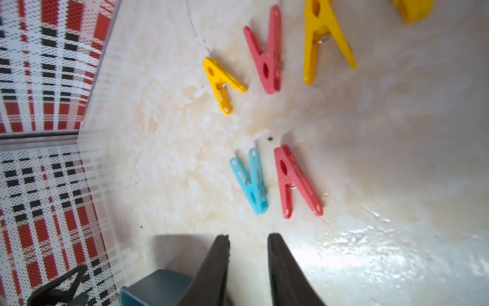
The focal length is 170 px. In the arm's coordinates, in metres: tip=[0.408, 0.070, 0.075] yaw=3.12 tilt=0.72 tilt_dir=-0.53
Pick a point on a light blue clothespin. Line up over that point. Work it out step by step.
Light blue clothespin: pixel (252, 183)
Going straight down, the gripper lands at: (289, 208)
Gap right in the picture ≈ -0.035 m
Gap up in the picture ≈ 0.014 m
Picture right, in the arm's axes = (cos(yaw), sin(yaw)) = (cos(3.12), sin(3.12)) = (-1.000, 0.022)
Picture up, in the arm's axes = (-sin(yaw), cos(yaw)) = (-0.022, -1.000)
Move = gap right × picture right + gap up × picture up = -0.035 × (-1.000, 0.022) + 0.014 × (-0.022, -1.000) = (0.035, -0.015) m
New position = tip + move = (0.408, 0.070) + (0.035, -0.015) = (0.443, 0.055) m
Distance to move = √(0.035² + (-0.015)²) = 0.038 m
Lined up to begin with (within 0.02 m)? 0.038 ≥ 0.02, so no
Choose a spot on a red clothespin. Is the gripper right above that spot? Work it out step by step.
Red clothespin: pixel (267, 60)
Going straight down, the gripper lands at: (289, 208)
Gap right in the picture ≈ -0.019 m
Gap up in the picture ≈ 0.110 m
Picture right, in the arm's axes = (cos(yaw), sin(yaw)) = (cos(3.12), sin(3.12)) = (-1.000, 0.022)
Picture up, in the arm's axes = (-sin(yaw), cos(yaw)) = (-0.022, -1.000)
Move = gap right × picture right + gap up × picture up = -0.019 × (-1.000, 0.022) + 0.110 × (-0.022, -1.000) = (0.017, -0.110) m
New position = tip + move = (0.408, 0.070) + (0.017, -0.110) = (0.425, -0.040) m
Distance to move = √(0.017² + (-0.110)²) = 0.111 m
Lined up (within 0.02 m)? 0.111 ≥ 0.02, so no
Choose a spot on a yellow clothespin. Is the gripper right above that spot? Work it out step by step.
Yellow clothespin: pixel (321, 22)
Going straight down, the gripper lands at: (289, 208)
Gap right in the picture ≈ 0.019 m
Gap up in the picture ≈ 0.121 m
Picture right, in the arm's axes = (cos(yaw), sin(yaw)) = (cos(3.12), sin(3.12)) = (-1.000, 0.022)
Picture up, in the arm's axes = (-sin(yaw), cos(yaw)) = (-0.022, -1.000)
Move = gap right × picture right + gap up × picture up = 0.019 × (-1.000, 0.022) + 0.121 × (-0.022, -1.000) = (-0.022, -0.121) m
New position = tip + move = (0.408, 0.070) + (-0.022, -0.121) = (0.386, -0.051) m
Distance to move = √((-0.022)² + (-0.121)²) = 0.123 m
Lined up (within 0.02 m)? 0.123 ≥ 0.02, so no
